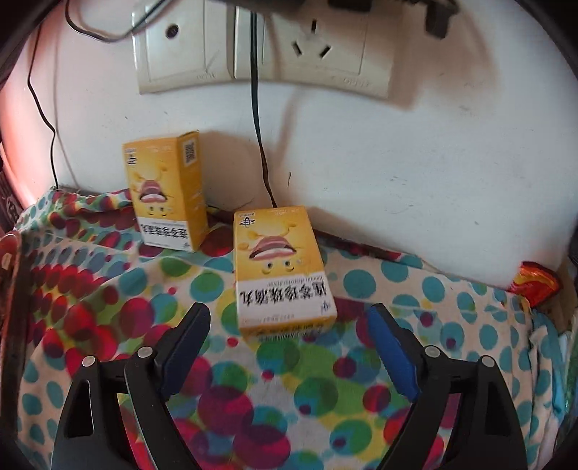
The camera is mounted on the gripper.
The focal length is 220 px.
* **line length the polka-dot cloth at (108, 296) to point (219, 193) (metres):** 0.12
* **nearer the camera, point (219, 193) or point (315, 123):** point (315, 123)
* **the polka-dot cloth at (108, 296) depth from viewpoint (metres):** 0.12
* **camera-to-point (478, 287) distance (metres):** 0.15
* **depth reading for point (407, 239) (metres):** 0.15
* **spatial distance point (244, 145) to point (186, 253) (metres):** 0.09
* **depth order point (186, 253) vs point (244, 145) - farther:** point (186, 253)
